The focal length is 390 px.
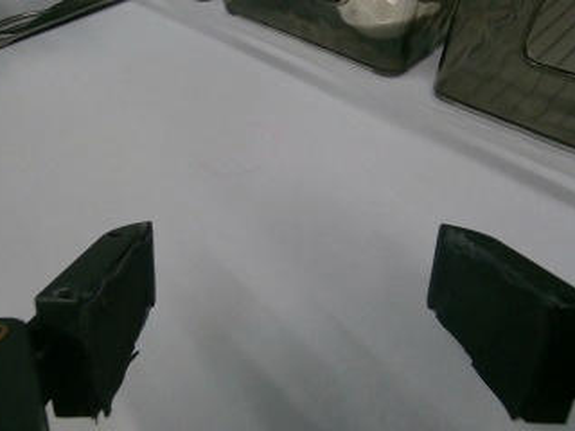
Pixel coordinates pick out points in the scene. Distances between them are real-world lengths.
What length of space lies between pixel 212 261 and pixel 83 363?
9.0 cm

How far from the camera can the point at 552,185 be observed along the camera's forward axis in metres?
0.17

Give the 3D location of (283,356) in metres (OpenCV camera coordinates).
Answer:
(-0.002, 0.046, 0.127)

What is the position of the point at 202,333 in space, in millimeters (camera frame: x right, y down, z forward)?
(-30, 41, 132)

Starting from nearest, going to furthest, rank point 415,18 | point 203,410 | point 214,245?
1. point 203,410
2. point 214,245
3. point 415,18

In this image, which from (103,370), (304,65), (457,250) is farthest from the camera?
(304,65)

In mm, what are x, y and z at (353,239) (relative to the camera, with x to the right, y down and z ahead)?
(25, 9, 154)

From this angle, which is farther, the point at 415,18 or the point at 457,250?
the point at 415,18

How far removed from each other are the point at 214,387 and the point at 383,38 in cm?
18.4

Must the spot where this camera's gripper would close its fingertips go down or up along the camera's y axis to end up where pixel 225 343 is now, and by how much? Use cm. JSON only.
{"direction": "down", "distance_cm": 3.7}

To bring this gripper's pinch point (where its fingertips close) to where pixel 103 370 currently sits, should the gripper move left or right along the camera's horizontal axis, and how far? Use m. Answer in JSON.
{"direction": "left", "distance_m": 0.031}

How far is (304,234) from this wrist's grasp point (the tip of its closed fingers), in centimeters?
4.5

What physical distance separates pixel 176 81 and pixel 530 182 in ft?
0.62

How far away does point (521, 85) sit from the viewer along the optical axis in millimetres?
175

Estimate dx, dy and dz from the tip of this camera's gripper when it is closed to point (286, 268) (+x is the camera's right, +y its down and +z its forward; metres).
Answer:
(0.001, 0.013, 0.035)

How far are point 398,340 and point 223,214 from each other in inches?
3.25

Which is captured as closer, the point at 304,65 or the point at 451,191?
the point at 451,191

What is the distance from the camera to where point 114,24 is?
0.28 metres

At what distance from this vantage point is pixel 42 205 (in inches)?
6.82

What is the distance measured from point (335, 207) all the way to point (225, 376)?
0.08 m

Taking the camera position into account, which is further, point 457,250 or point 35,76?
point 35,76

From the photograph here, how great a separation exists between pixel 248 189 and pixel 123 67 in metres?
0.14

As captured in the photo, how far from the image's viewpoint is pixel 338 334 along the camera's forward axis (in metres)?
0.13

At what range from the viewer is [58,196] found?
0.18 m

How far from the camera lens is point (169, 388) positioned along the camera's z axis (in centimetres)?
12.1

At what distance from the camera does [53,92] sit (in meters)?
0.23

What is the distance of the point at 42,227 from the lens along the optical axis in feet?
0.54
